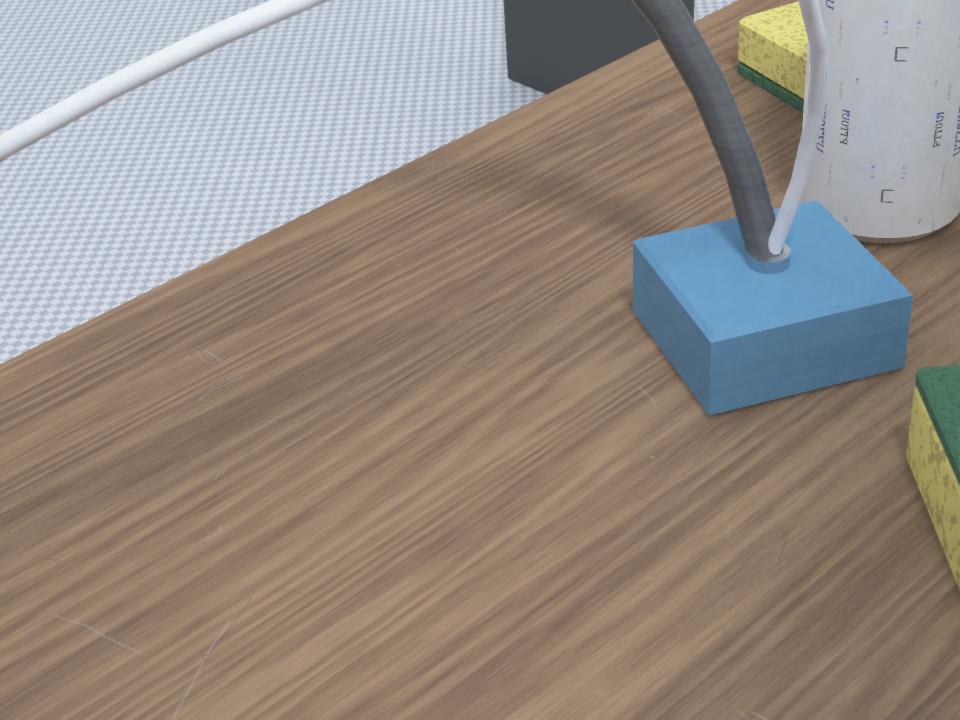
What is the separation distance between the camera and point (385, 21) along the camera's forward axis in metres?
3.06

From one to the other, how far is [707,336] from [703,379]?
1.9cm

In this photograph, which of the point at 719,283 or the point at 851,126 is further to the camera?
the point at 851,126

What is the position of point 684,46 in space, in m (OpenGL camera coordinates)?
(0.069, 0.106, -0.538)

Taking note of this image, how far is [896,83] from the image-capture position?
580mm

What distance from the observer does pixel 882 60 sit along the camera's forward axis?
1.890ft

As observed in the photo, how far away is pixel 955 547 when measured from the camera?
46.6cm

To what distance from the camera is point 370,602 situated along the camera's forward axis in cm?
47.9

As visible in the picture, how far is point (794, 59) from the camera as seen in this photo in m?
0.71

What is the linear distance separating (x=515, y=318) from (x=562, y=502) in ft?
0.35

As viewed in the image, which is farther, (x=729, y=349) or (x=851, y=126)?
(x=851, y=126)

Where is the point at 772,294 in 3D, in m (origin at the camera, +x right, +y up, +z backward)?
(0.100, 0.022, -0.540)

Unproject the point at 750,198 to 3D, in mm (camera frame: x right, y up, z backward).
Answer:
(93, 56, -547)

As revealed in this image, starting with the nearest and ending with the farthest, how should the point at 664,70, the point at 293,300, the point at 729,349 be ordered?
the point at 729,349 < the point at 293,300 < the point at 664,70

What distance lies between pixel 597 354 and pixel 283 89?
2.35 m

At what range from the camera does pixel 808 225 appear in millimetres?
575

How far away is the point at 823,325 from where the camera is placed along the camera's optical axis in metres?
0.53

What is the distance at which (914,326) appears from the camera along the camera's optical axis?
1.898 feet

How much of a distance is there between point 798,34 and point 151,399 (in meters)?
0.34

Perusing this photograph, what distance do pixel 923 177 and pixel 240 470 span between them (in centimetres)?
28.0

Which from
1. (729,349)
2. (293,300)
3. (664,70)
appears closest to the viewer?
(729,349)

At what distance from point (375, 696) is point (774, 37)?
0.40 metres
